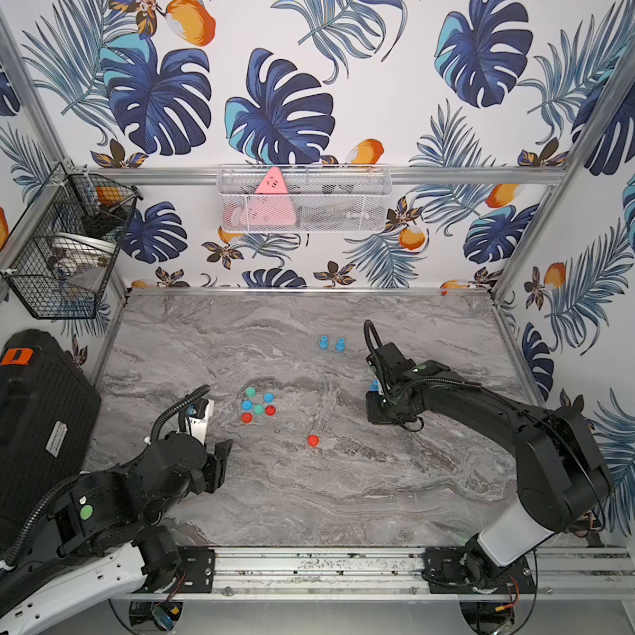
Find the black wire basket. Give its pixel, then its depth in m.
(60, 263), 0.847 m
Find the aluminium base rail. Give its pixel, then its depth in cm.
(242, 572), 77.3 cm
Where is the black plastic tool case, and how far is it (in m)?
(35, 432), 0.726 m
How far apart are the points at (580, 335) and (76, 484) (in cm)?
105.1
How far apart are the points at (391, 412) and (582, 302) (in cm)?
54.4
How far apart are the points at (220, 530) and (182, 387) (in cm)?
37.1
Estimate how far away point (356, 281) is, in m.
1.26
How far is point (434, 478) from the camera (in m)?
0.88
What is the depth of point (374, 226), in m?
0.94
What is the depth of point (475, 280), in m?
1.27
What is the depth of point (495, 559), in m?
0.63
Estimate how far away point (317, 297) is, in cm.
123.5
